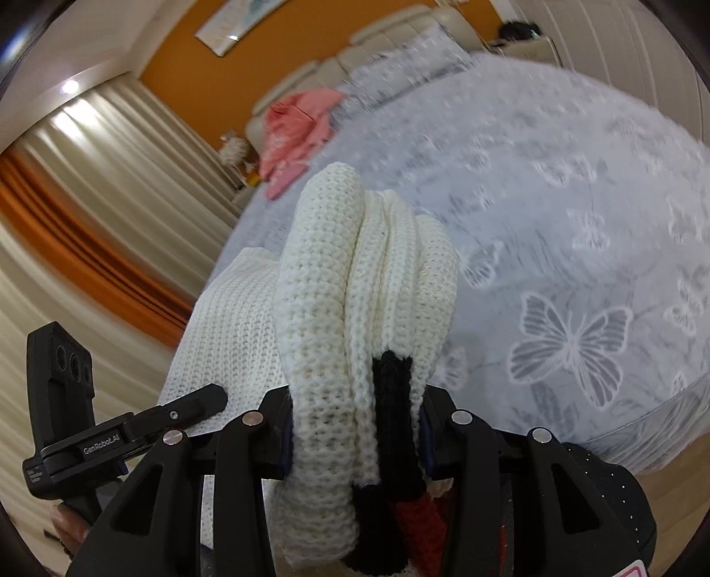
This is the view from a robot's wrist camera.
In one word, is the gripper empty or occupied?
Occupied
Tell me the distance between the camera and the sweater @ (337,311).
10 centimeters
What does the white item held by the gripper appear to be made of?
It appears to be made of chunky knitted yarn.
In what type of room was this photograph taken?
It was taken in a bedroom.
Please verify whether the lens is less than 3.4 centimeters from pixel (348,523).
no
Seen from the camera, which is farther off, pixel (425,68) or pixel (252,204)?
pixel (252,204)
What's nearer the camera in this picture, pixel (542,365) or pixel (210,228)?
pixel (542,365)
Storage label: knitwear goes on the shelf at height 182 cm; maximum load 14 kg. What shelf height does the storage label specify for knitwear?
182 cm
